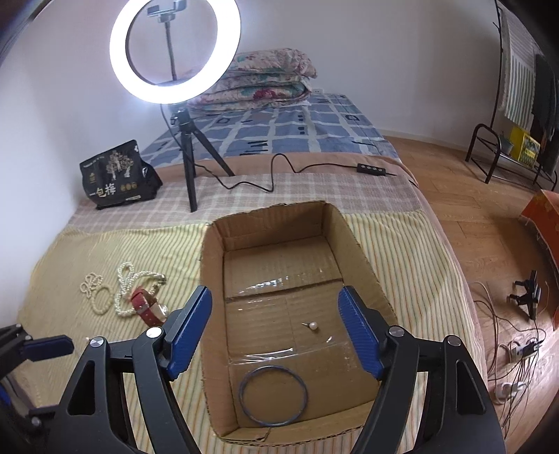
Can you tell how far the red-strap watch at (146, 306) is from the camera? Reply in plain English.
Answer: In this image, the depth of the red-strap watch at (146, 306) is roughly 0.208 m.
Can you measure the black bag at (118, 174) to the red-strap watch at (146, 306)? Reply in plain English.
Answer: The estimated distance from the red-strap watch at (146, 306) to the black bag at (118, 174) is 0.381 m.
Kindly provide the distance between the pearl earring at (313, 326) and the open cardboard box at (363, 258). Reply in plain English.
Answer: In the real scene, the pearl earring at (313, 326) and the open cardboard box at (363, 258) are separated by 0.094 m, point to point.
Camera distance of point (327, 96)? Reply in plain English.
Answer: Point (327, 96) is at a depth of 1.157 m.
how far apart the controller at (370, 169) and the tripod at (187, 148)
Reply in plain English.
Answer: The tripod at (187, 148) lies at a distance from the controller at (370, 169) of about 0.391 m.
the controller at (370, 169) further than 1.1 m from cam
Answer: nope
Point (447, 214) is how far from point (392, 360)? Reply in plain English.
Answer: Point (392, 360) and point (447, 214) are 1.064 m apart.
